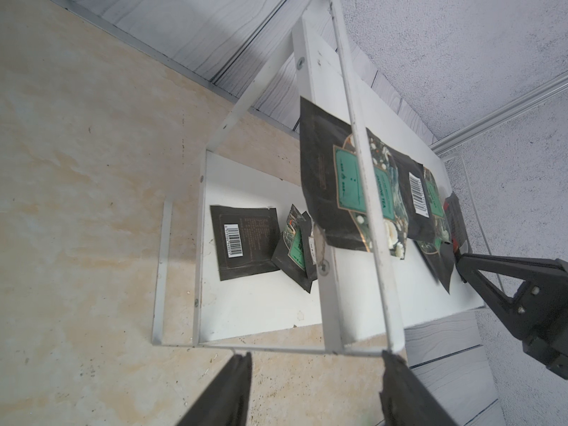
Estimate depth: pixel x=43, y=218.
31.8 centimetres
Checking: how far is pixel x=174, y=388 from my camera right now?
33.4 centimetres
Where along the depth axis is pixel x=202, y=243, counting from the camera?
25.7 centimetres
